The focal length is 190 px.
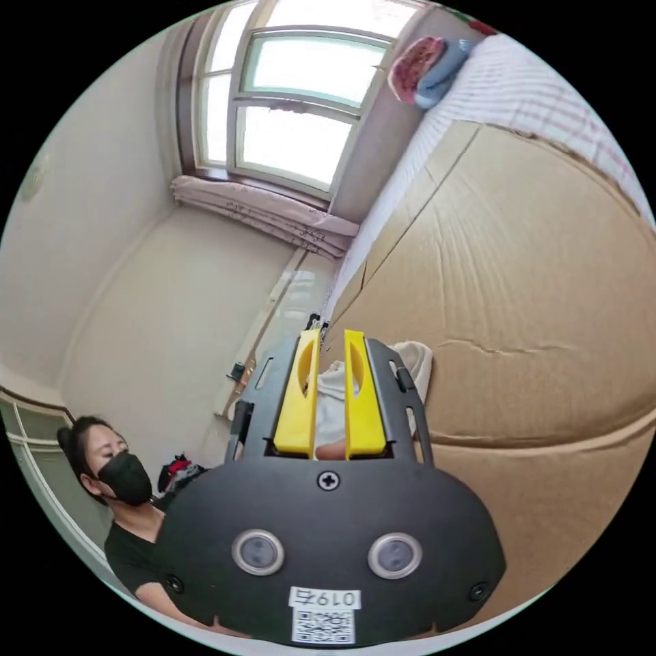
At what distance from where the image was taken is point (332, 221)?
232.8cm

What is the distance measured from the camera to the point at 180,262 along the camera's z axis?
2.304 metres

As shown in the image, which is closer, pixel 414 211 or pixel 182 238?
pixel 414 211

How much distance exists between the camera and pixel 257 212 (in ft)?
8.030

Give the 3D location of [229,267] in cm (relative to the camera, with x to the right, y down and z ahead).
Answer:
(-145.6, -93.9, 247.4)

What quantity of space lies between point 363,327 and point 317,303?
6.110ft

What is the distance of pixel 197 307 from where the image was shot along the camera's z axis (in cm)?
216.7

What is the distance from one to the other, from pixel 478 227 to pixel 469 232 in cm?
2.4

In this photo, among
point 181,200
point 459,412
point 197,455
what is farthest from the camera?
point 181,200

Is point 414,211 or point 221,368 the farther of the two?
point 221,368

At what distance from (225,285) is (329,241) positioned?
161.4cm

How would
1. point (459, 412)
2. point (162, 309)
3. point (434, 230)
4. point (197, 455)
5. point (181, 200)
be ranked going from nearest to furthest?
1. point (459, 412)
2. point (434, 230)
3. point (197, 455)
4. point (162, 309)
5. point (181, 200)

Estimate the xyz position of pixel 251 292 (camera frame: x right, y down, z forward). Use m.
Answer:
(-1.052, -0.538, 2.421)

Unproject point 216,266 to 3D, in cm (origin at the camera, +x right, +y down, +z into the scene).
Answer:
(-165.8, -95.5, 242.7)

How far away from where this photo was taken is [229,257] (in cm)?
253.5

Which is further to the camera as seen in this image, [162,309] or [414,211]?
[162,309]

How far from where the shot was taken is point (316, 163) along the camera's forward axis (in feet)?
6.932

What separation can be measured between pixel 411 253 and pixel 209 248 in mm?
3121

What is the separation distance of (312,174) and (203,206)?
197.9 centimetres

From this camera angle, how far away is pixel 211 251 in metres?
2.495

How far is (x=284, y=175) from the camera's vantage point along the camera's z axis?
2.355m

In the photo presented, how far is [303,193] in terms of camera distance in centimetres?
248.8

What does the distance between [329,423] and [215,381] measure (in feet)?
6.393
